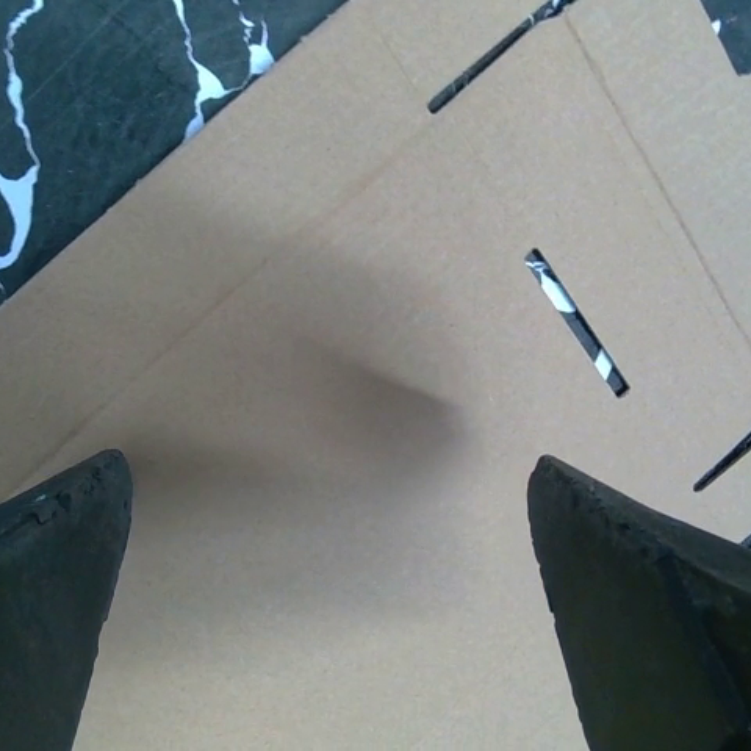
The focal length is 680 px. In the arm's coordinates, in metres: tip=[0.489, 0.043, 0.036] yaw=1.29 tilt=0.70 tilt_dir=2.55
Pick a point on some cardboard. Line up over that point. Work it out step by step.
Cardboard: at (288, 332)
Spot straight below the gripper: (311, 440)
Error right in the image: about -0.006 m
Error up in the image: about 0.026 m
Image right, in the arm's axes = (cos(yaw), sin(yaw)) = (cos(1.29), sin(1.29)) = (0.277, 0.961)
Image up, in the arm's axes = (-sin(yaw), cos(yaw)) = (-0.961, 0.277)
Move = error right * image right + error up * image up = -0.006 * (0.277, 0.961) + 0.026 * (-0.961, 0.277) = (-0.027, 0.001) m
Target = tip + move = (0.489, 0.043) + (-0.027, 0.001) = (0.462, 0.044) m
Length of the move = sqrt((-0.027)^2 + 0.001^2) = 0.027 m
Lined up already (within 0.02 m)? 0.027 >= 0.02, so no
